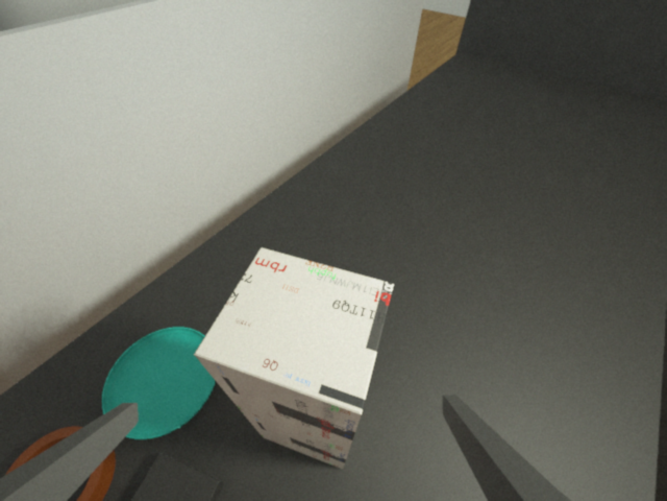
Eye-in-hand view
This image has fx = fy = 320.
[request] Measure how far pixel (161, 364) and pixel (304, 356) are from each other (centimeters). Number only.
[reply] 32.9
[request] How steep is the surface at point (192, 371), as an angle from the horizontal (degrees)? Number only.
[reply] 0
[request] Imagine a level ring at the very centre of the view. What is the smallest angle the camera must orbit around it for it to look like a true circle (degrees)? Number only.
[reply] 40
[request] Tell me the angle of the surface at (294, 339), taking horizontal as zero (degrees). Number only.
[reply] 0
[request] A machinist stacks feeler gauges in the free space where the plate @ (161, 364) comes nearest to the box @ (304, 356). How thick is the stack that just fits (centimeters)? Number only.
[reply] 7.9
